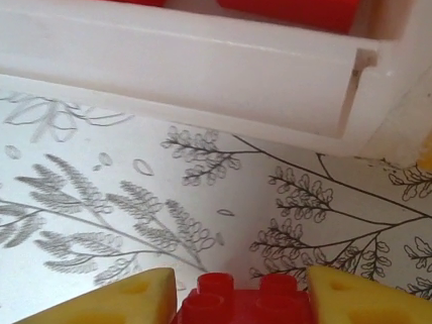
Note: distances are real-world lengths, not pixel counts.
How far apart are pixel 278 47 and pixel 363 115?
2.0 centimetres

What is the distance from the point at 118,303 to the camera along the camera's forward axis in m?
0.08

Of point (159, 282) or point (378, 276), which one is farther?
point (378, 276)

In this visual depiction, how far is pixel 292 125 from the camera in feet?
0.27

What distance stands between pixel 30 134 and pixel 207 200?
6.5 cm

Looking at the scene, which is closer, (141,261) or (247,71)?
(247,71)

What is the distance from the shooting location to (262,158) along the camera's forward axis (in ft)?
0.38

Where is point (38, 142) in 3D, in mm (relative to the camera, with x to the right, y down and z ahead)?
(-59, -7, 133)

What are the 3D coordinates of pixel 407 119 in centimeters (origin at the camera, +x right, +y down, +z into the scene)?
(3.3, -0.7, 6.7)

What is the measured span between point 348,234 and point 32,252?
101 mm

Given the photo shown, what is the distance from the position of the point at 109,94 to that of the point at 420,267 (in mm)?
92

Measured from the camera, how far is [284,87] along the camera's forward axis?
0.246 ft

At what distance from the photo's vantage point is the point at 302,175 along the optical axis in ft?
0.37

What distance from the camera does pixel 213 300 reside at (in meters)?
0.09

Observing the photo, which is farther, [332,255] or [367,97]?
[332,255]

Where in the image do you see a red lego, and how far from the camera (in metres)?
(234,323), 0.081 metres

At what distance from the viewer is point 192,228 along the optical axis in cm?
12.1

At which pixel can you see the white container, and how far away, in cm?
(159,61), 8.1 cm

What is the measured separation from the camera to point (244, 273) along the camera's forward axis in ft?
0.39
